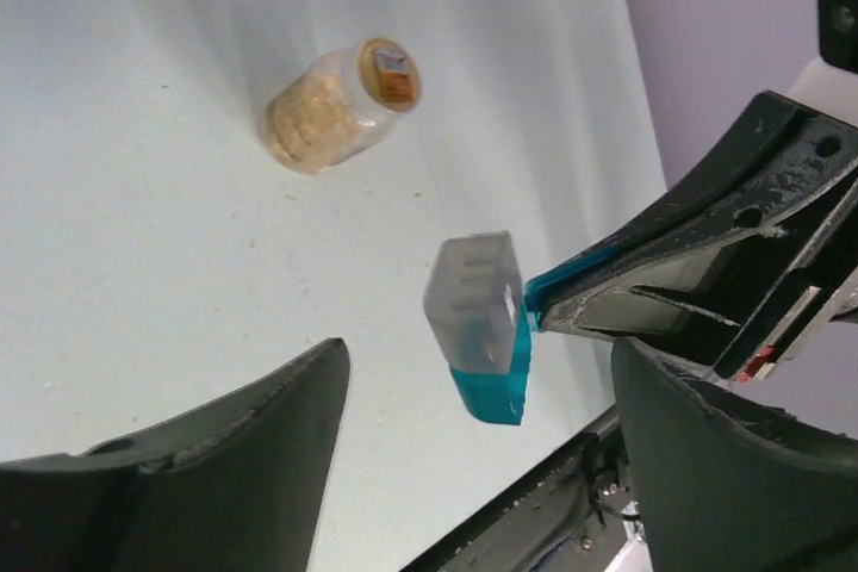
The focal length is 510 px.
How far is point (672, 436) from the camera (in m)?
0.104
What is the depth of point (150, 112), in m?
0.254
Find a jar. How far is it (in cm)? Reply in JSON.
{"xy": [333, 113], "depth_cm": 25.5}
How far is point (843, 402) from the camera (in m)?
0.690
